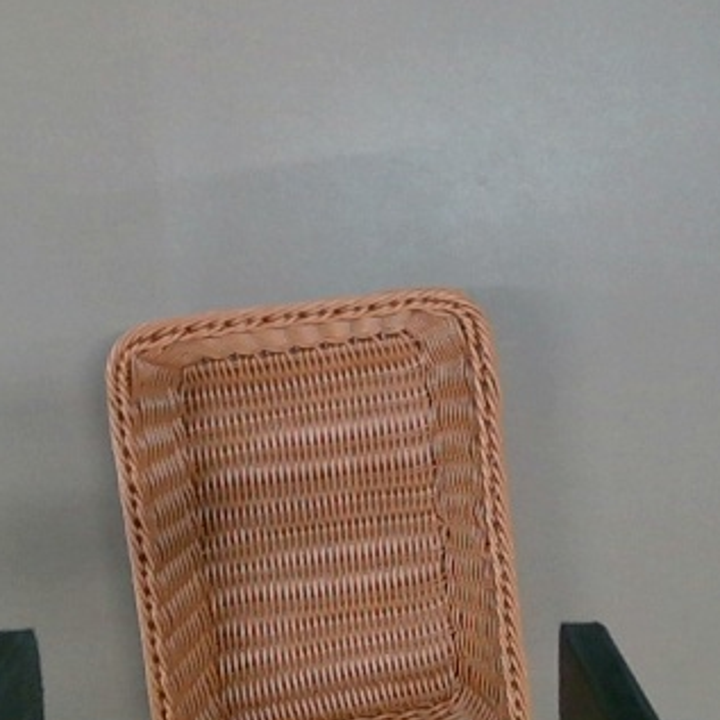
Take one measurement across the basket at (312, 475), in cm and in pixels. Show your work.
Real span ≈ 24.1 cm
Edge pixels: (135, 582), (509, 536)
Span in pixels = √((509 − 135)² + (582 − 536)²) = 377 px
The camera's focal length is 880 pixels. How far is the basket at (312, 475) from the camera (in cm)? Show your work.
Depth = focal length × real span / span in pixels = 880 × 24.1 / 377 = 56.3 cm
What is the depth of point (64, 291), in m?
0.602
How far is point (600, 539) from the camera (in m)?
0.629
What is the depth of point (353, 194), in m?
0.604
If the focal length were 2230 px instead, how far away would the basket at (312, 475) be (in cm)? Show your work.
Depth = focal length × real span / span in pixels = 2230 × 24.1 / 377 = 142.6 cm
